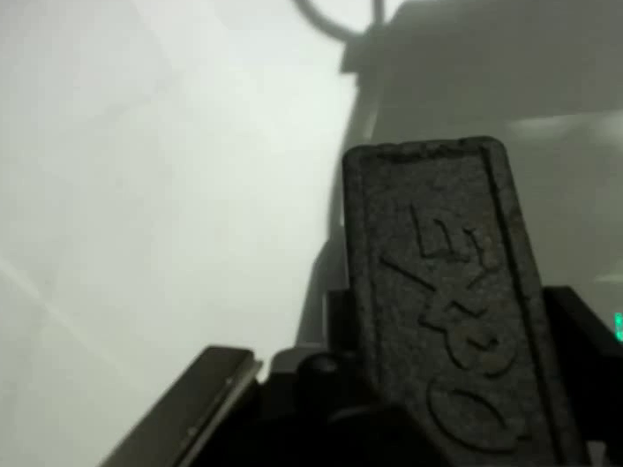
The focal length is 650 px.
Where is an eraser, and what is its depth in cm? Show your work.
Position in the image: (443, 289)
Edge pixels: (358, 336), (541, 287)
Size in pixels = √((541 − 358)² + (336 − 287)²) = 189 px
Physical size ≈ 4.6 cm
Depth = focal length × physical size ÷ size in pixels = 650 × 4.6 ÷ 189 = 15.8 cm
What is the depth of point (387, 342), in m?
0.152
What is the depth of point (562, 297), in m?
0.156
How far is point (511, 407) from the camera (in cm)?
14.3
